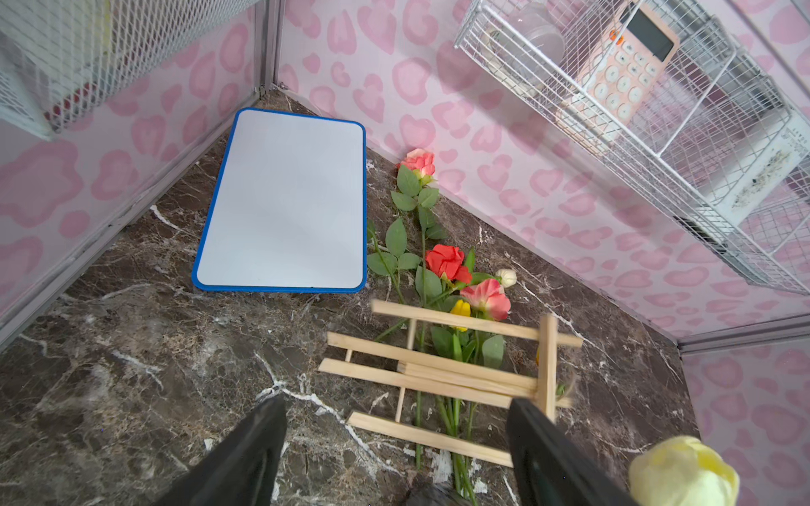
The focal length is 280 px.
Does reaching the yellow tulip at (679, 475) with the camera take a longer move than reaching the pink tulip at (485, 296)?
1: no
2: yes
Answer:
1
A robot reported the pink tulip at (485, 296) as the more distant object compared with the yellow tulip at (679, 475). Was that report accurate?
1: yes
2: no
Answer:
1
